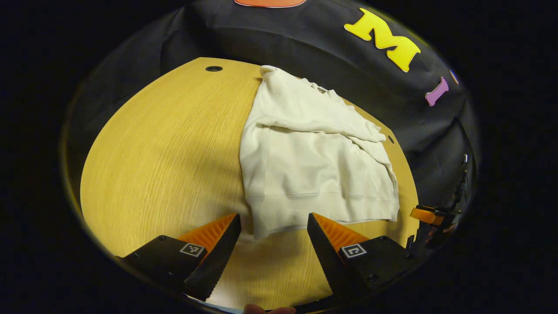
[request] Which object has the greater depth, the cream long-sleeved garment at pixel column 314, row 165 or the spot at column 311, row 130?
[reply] the spot at column 311, row 130
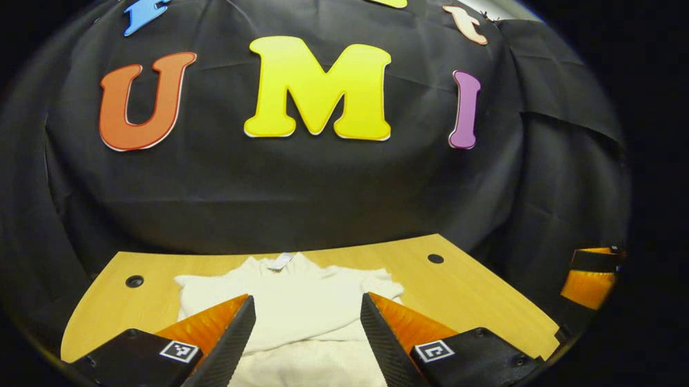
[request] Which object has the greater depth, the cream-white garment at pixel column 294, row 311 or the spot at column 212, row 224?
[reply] the spot at column 212, row 224
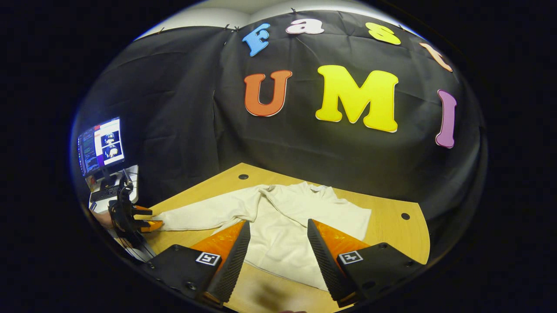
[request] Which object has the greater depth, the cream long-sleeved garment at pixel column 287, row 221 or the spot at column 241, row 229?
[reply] the cream long-sleeved garment at pixel column 287, row 221
